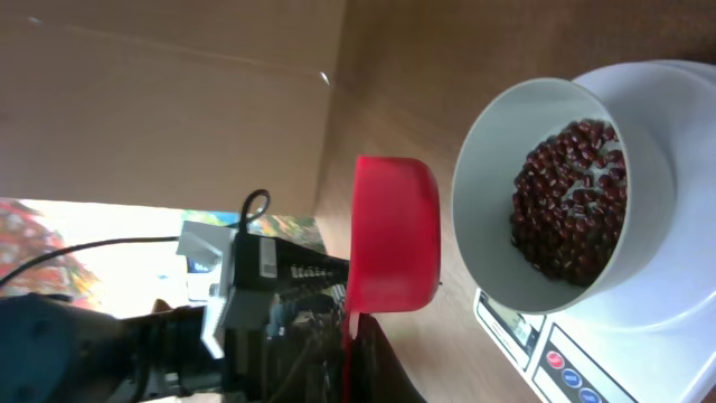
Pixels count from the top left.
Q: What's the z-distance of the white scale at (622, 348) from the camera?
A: In camera coordinates, the white scale has a depth of 0.194 meters.
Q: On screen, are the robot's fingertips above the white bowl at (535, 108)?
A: No.
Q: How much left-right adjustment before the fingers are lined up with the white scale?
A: The arm's lateral step to align the jaws with the white scale is 0.145 meters right.
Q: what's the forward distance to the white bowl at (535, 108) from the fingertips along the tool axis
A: The forward offset of the white bowl from the gripper's fingertips along the tool axis is 0.140 meters.
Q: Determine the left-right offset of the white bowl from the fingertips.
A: Lining my fingers up with the white bowl takes a sideways move of 0.103 meters right.
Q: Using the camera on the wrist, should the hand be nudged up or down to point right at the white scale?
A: In the wrist camera image, pointing straight at the white scale requires the gripper to move down.
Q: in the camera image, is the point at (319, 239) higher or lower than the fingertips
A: The point at (319, 239) is higher in the camera image.
